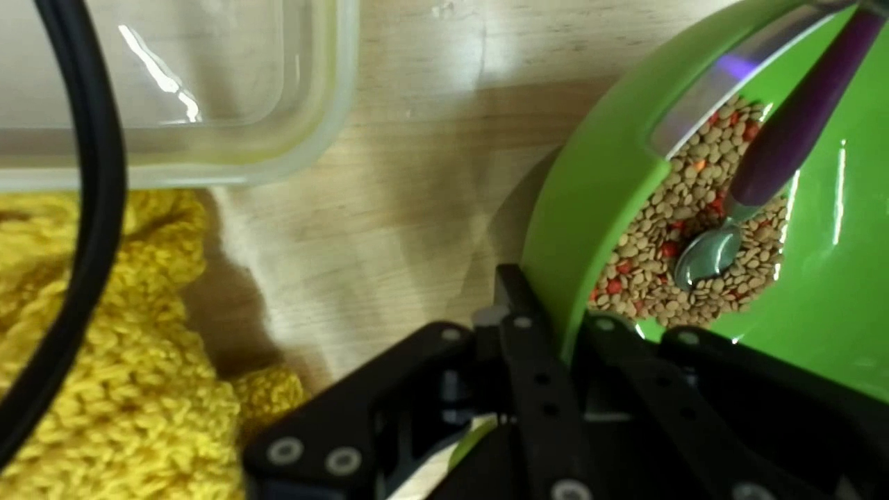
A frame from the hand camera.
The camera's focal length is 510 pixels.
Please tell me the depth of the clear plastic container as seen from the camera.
18.7cm.

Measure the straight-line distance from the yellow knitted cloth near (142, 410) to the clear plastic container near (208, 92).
Straight line: 11.2cm.

